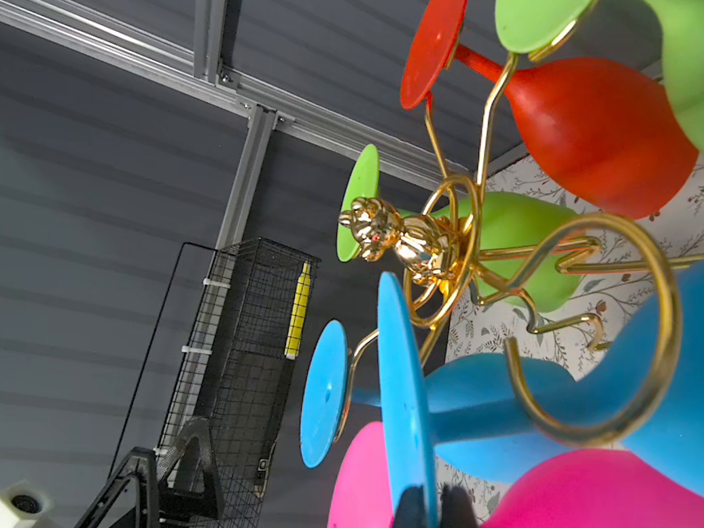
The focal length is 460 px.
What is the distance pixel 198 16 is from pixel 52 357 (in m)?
0.440

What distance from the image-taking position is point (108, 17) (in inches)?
27.48

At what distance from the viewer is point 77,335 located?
2.196 feet

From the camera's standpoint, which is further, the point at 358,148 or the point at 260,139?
the point at 358,148

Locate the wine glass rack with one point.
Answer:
[420, 258]

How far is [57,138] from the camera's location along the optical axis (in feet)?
2.276

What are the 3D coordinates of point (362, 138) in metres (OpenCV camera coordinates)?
(0.024, -0.205, 0.803)

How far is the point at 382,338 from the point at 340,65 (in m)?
0.604

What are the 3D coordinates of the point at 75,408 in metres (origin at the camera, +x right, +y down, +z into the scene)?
(-0.337, 0.169, 0.658)

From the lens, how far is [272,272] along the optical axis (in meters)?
0.738

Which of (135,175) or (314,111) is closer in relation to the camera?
(135,175)

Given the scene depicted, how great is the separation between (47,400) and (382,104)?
1.896ft

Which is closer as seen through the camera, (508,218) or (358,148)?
(508,218)

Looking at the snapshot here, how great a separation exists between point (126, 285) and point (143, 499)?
1.402 feet

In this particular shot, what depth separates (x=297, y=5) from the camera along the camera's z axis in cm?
57.2

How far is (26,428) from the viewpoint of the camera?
0.641m

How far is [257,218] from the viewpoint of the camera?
2.483 ft

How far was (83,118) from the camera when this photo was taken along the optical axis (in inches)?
27.79
